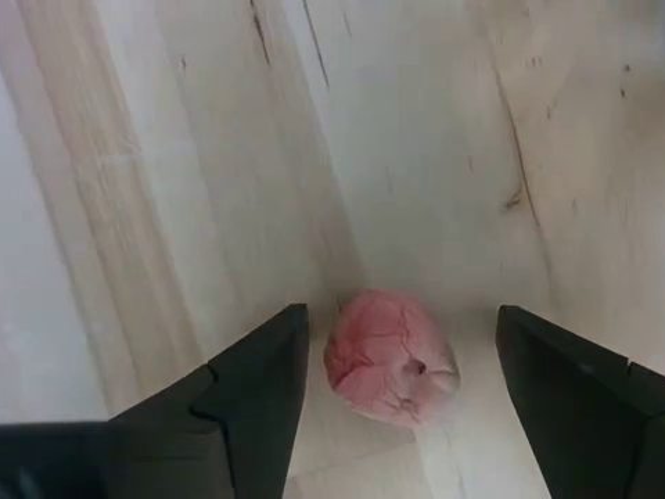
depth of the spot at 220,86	0.111 m
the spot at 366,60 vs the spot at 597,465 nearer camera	The spot at 597,465
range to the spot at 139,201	0.113 m
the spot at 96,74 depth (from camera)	0.114 m
